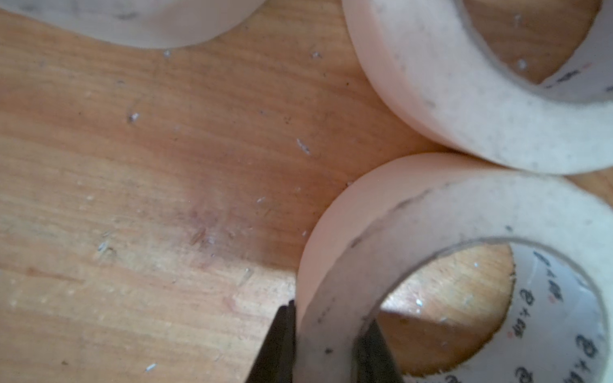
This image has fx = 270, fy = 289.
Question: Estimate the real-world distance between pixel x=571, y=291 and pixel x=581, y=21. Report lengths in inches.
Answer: 3.6 in

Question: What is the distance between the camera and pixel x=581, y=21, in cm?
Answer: 8.9 cm

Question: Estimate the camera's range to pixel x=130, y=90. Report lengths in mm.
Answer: 97 mm

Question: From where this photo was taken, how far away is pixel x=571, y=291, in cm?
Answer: 8.8 cm

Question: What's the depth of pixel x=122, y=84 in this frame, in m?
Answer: 0.096 m

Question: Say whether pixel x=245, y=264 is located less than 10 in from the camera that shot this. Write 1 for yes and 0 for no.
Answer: 1

